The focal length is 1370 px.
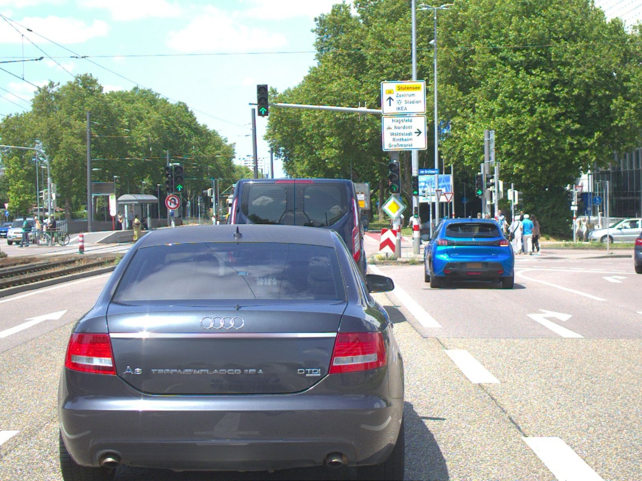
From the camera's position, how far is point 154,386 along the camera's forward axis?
6.61 metres

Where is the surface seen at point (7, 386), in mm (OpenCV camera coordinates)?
(-2767, 1279, 12145)

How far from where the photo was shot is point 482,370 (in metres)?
13.2

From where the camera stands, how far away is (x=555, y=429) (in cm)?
966

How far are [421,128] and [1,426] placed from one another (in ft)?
129

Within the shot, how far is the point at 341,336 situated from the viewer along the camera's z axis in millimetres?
6635

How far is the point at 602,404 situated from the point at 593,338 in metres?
6.08

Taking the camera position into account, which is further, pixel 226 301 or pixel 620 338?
pixel 620 338

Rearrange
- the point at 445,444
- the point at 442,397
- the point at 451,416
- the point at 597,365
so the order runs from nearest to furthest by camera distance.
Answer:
the point at 445,444, the point at 451,416, the point at 442,397, the point at 597,365

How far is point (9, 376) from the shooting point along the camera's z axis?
1268 cm

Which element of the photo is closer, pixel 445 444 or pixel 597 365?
pixel 445 444

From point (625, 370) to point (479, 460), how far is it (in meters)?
5.26

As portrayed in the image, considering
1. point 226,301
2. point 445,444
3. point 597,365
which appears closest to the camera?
point 226,301

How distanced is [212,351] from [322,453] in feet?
2.34

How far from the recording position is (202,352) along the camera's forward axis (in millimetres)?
6619

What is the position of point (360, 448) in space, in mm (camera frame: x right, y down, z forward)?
(190, 991, 6583)

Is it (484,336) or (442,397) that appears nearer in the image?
(442,397)

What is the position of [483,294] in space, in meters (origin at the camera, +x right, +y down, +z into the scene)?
(3.04, 1.00, 25.68)

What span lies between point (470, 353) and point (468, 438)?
566 centimetres

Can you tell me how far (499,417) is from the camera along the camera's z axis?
10.4 meters

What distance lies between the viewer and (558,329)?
18230mm

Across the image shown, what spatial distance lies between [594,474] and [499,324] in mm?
10998

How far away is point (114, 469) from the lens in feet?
21.5
